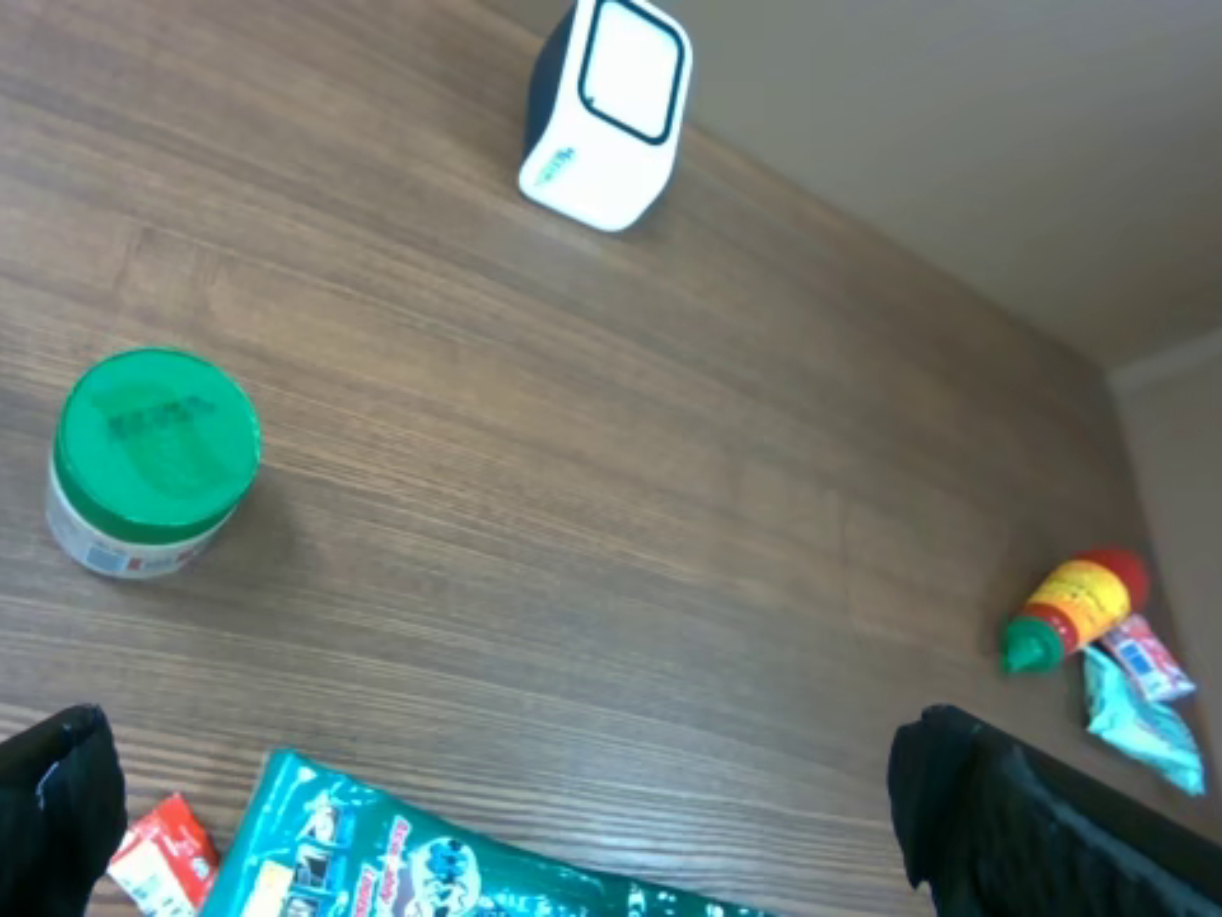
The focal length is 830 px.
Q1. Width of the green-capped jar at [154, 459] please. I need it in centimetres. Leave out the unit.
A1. 6.3

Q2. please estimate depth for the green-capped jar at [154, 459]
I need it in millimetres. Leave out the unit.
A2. 278

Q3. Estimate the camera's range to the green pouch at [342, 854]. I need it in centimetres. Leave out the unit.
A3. 32.4

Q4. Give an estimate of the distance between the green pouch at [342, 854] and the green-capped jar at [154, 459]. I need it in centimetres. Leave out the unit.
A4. 17.0

